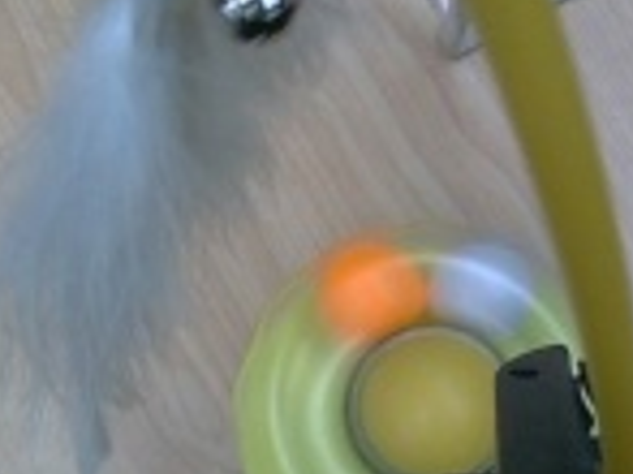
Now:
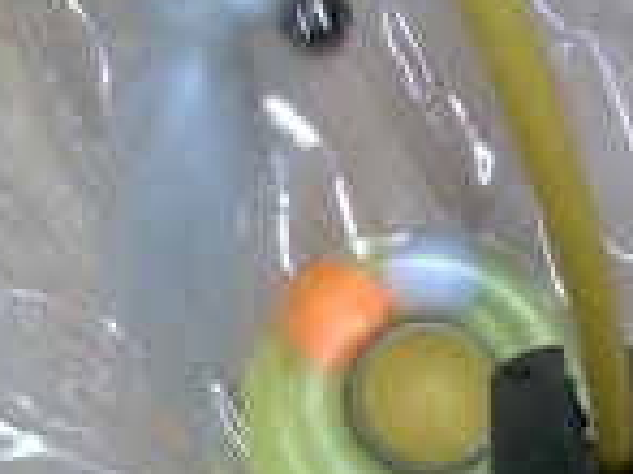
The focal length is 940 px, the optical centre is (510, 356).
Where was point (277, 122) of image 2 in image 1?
out of view
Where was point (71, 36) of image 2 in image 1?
out of view
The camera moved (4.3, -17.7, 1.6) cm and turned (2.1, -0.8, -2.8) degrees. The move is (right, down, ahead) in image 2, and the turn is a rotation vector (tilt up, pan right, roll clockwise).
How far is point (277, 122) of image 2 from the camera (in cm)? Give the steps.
Match in image 1: out of view, so can't triangulate
Estimated depth ~ 27.9 cm
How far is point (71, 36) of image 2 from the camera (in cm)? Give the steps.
Match in image 1: out of view, so can't triangulate
Estimated depth ~ 27.0 cm
